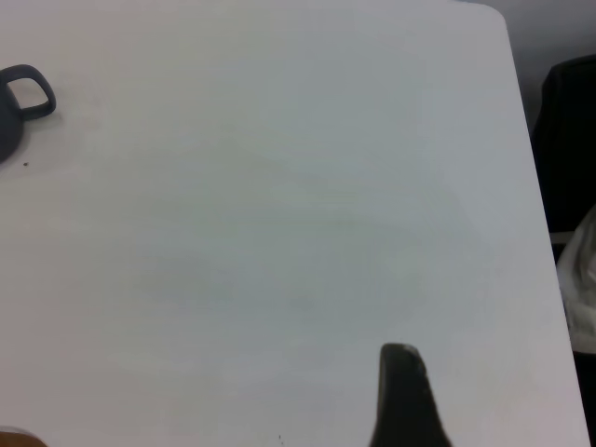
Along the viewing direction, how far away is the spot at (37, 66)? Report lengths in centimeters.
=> approximately 60 centimeters
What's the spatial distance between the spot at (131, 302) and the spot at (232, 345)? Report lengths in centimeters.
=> approximately 9 centimeters
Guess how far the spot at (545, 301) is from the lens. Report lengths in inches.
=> approximately 20 inches
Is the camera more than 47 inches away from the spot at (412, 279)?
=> no
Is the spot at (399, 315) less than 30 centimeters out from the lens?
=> no
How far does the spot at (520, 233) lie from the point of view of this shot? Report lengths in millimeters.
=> approximately 534 millimeters
